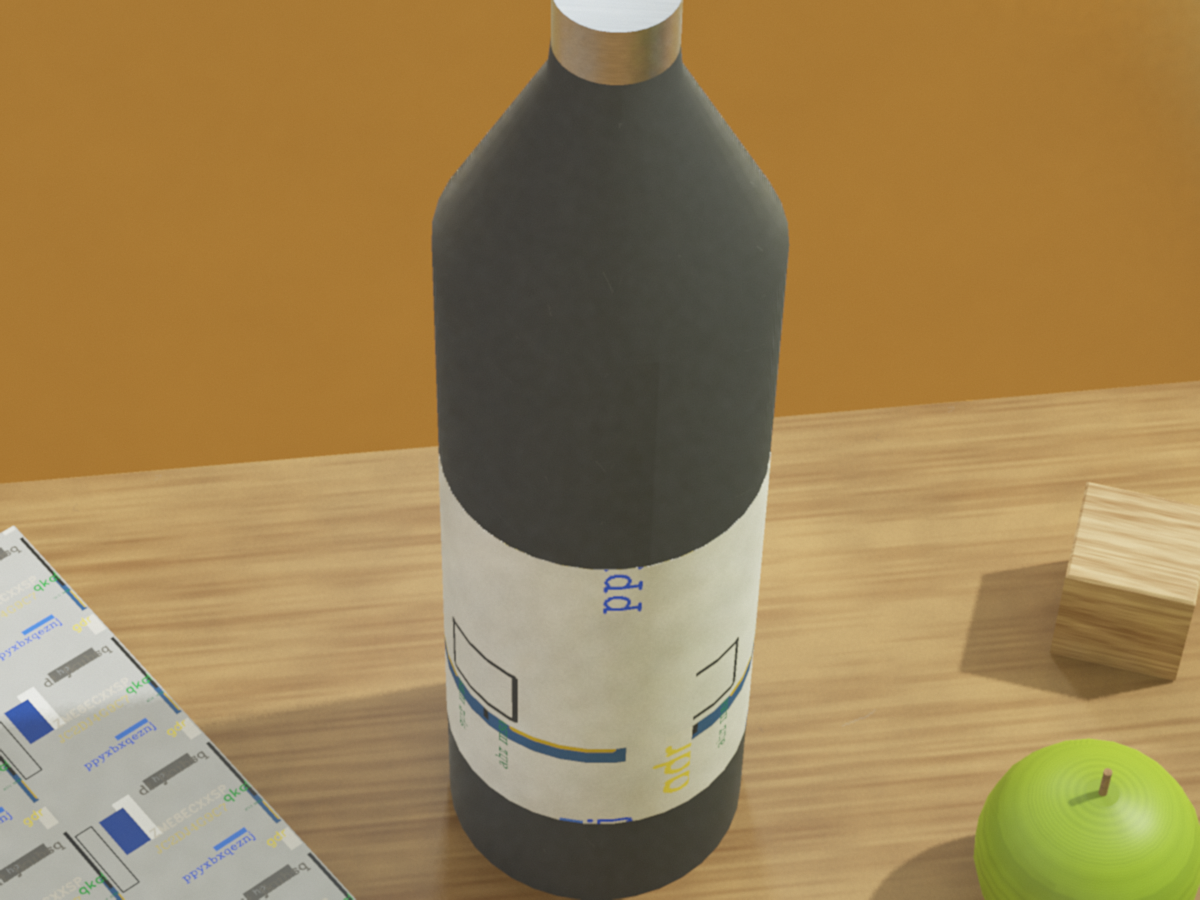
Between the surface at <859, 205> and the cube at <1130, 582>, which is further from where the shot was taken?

the surface at <859, 205>

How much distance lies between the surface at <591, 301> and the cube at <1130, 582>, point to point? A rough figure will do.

roughly 28 cm

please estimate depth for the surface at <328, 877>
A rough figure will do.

roughly 89 cm

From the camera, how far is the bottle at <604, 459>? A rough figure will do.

roughly 76 cm

